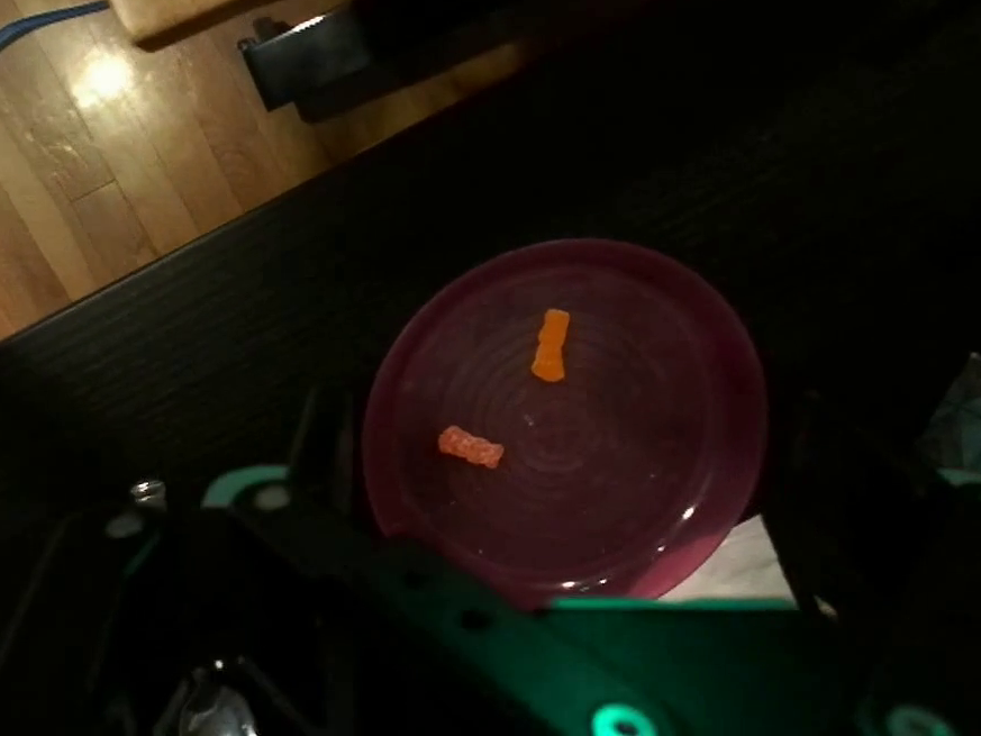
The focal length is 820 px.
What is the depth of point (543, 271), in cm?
36.8
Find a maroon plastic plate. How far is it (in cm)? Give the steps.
Pixel: (609, 503)
Edges: (405, 329), (742, 511)
Size in the image = √((742 − 405)² + (511 − 329)²) = 383 px
True size ≈ 18.1 cm
Depth = focal length × true size / size in the image = 820 × 18.1 / 383 = 38.8 cm
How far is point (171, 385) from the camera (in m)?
0.370
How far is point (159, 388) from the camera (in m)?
0.369
